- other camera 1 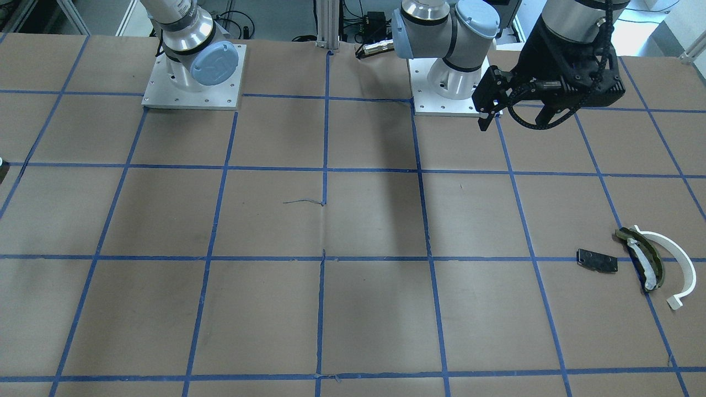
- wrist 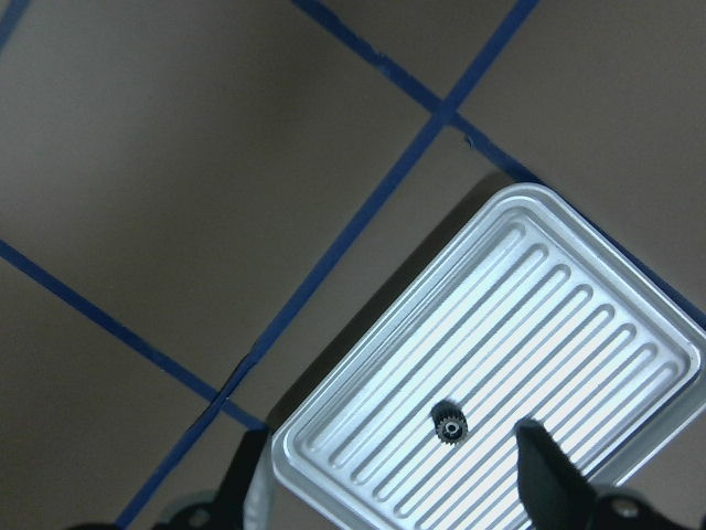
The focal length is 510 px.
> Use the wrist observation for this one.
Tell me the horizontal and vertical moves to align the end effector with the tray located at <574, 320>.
right by 12.7 cm, up by 0.7 cm
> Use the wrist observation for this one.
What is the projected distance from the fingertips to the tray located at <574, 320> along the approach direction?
16.7 cm
